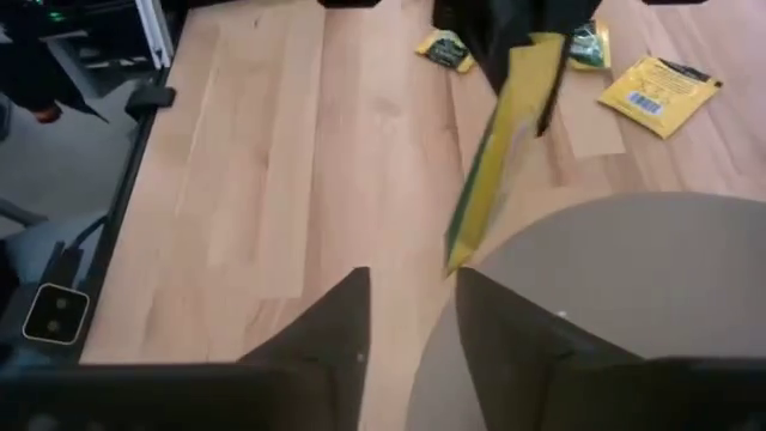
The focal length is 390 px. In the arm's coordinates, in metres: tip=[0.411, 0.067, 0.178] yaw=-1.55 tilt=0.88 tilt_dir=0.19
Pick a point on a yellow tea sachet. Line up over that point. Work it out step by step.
Yellow tea sachet: at (443, 48)
Spot straight below the gripper: (447, 371)
Gap right in the image ≈ 0.021 m
Gap up in the image ≈ 0.315 m
Image right, in the arm's axes = (cos(yaw), sin(yaw)) = (cos(-1.55), sin(-1.55)) = (0.021, -1.000)
Image up, in the arm's axes = (-sin(yaw), cos(yaw)) = (1.000, 0.021)
Move = gap right × image right + gap up × image up = 0.021 × (0.021, -1.000) + 0.315 × (1.000, 0.021) = (0.315, -0.014) m
Goal = tip + move = (0.411, 0.067) + (0.315, -0.014) = (0.726, 0.053) m
Length of the move = √(0.315² + (-0.014)²) = 0.315 m
Lined up before moving (within 0.02 m)? 0.315 ≥ 0.02, so no
